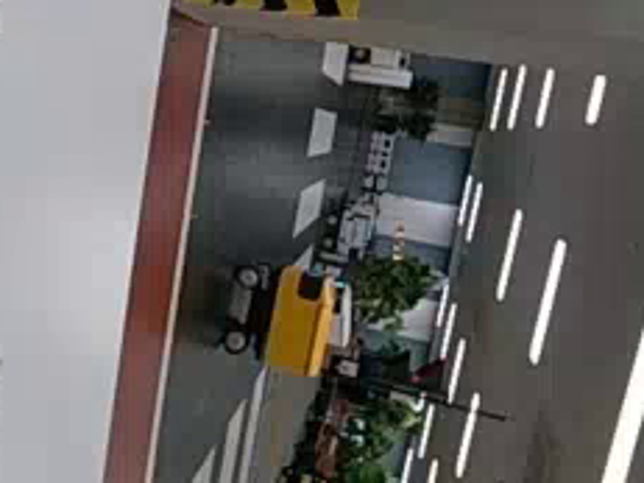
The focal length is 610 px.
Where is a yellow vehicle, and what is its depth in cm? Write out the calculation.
Location: (282, 325)
Opposite edges: (271, 366), (291, 267)
Size in pixels = √((291 - 271)² + (366 - 267)²) = 101 px
Actual size ≈ 73.7 cm
Distance = focal length · actual size / size in pixels = 610 · 73.7 / 101 = 445.1 cm
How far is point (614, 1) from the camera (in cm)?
179.0
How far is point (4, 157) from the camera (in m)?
0.388
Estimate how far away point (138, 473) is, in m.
3.469
